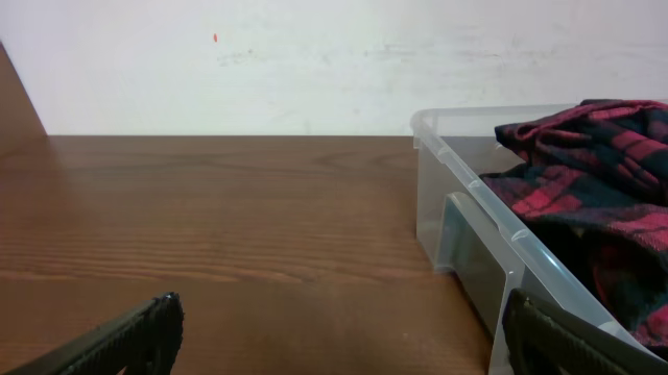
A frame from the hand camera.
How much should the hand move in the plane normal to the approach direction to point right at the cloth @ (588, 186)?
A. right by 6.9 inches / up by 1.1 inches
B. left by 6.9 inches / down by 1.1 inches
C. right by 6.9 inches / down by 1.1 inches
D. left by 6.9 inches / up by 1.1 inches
C. right by 6.9 inches / down by 1.1 inches
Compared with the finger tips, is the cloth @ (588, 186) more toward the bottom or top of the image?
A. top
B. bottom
A. top
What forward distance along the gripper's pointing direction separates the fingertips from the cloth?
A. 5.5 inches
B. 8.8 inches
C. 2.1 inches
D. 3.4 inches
A. 5.5 inches
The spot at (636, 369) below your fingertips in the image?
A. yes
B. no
A. yes
